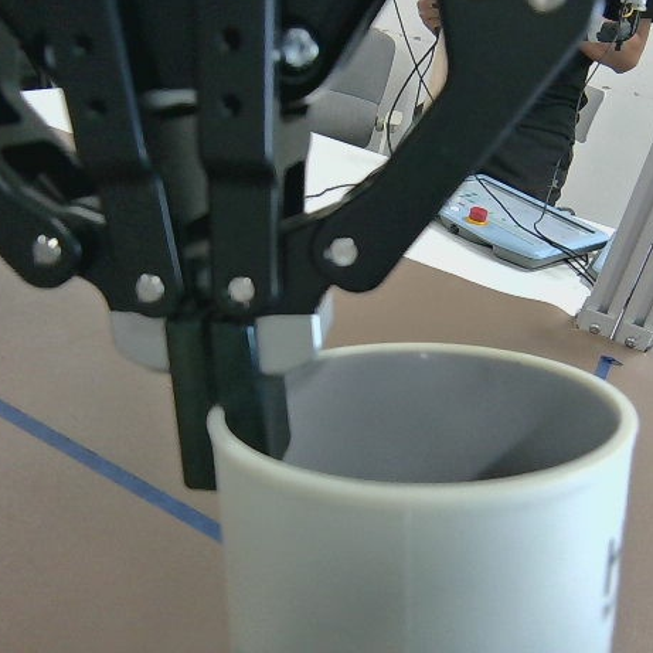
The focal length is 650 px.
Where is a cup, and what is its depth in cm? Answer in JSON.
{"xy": [441, 507], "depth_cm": 9.8}
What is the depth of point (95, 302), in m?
0.503
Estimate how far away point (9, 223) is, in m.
0.115
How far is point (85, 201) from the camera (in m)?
0.128
